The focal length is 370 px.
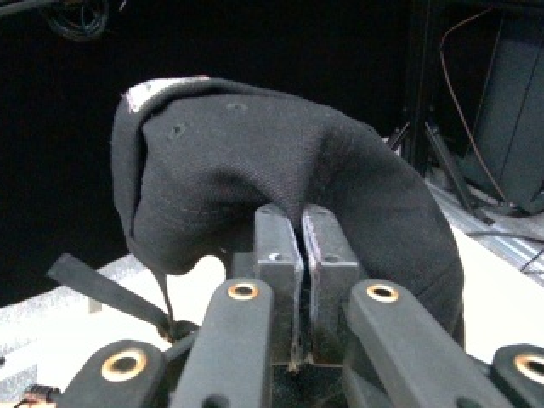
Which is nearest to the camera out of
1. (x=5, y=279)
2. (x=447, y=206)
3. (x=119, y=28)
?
(x=119, y=28)

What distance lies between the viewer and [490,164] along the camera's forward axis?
139.9 cm

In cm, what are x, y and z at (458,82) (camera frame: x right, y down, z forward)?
(65.8, -43.1, 133.4)

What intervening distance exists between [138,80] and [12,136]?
13.74 inches

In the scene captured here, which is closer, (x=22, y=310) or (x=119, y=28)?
(x=119, y=28)

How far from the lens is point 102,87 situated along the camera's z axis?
37.16 inches

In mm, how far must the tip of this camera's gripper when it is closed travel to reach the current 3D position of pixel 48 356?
525

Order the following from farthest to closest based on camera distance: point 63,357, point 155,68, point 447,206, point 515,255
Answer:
point 447,206, point 515,255, point 155,68, point 63,357

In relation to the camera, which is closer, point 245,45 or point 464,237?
point 464,237

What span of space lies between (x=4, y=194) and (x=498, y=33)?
1.522m

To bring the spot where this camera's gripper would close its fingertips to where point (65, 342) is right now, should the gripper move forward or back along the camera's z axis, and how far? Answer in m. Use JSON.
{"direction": "forward", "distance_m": 0.385}

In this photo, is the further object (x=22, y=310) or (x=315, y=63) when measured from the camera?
(x=22, y=310)

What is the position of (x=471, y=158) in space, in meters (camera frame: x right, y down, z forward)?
(0.766, -0.173, 1.451)

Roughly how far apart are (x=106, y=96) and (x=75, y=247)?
1.683ft

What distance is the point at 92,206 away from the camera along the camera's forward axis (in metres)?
1.114

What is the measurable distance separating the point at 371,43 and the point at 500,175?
0.682 m

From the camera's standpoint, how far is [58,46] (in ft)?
2.781

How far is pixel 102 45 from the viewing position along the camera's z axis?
2.923 feet

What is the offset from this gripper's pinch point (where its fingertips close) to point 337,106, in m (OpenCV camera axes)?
(0.232, -0.360, 1.233)

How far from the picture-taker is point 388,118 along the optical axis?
4.886ft

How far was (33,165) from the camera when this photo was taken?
969 millimetres

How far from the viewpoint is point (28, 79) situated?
85.3 centimetres

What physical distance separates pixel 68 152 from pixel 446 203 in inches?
54.68

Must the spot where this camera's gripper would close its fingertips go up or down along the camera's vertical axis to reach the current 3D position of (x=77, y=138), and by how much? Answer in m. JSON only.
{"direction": "up", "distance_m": 0.186}

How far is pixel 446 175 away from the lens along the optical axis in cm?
158.5

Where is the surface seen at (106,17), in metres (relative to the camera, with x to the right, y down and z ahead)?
(-0.392, -0.440, 0.850)

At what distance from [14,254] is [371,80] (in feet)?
4.324
